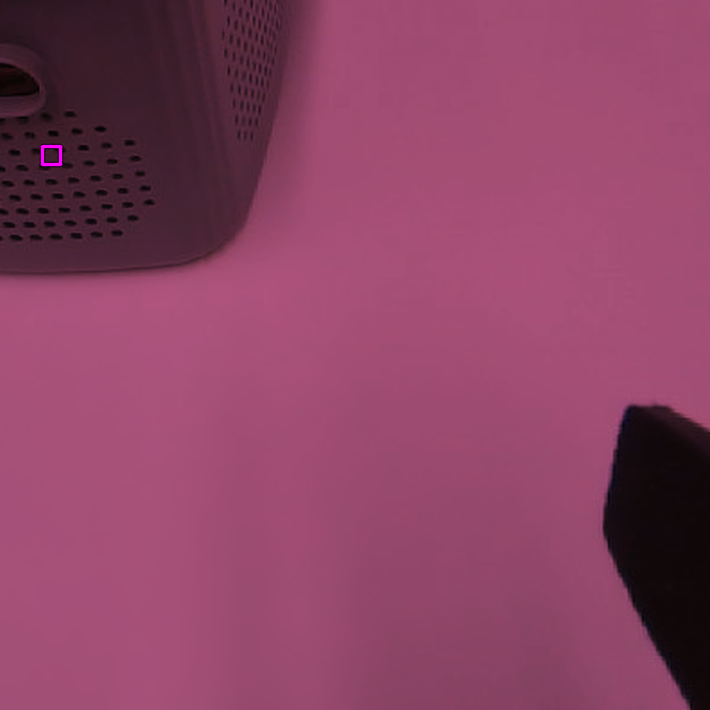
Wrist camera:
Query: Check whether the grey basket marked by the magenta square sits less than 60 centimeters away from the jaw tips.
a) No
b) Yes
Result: b)
